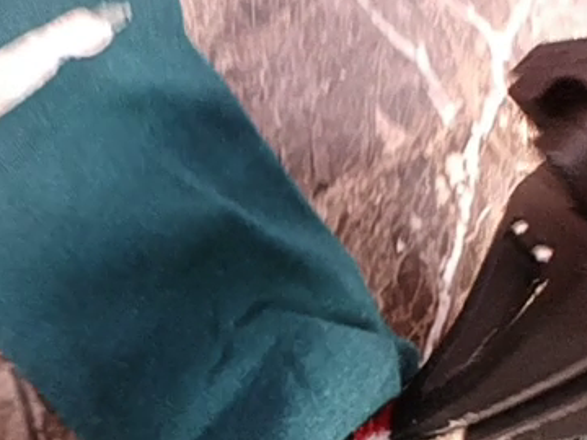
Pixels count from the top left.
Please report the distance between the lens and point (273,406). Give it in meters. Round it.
0.12 m

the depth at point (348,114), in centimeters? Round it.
17 cm

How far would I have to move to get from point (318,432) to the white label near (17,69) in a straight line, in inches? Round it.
4 in

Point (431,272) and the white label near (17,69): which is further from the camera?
Point (431,272)

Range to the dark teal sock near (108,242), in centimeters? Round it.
11 cm

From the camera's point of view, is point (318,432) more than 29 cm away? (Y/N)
N

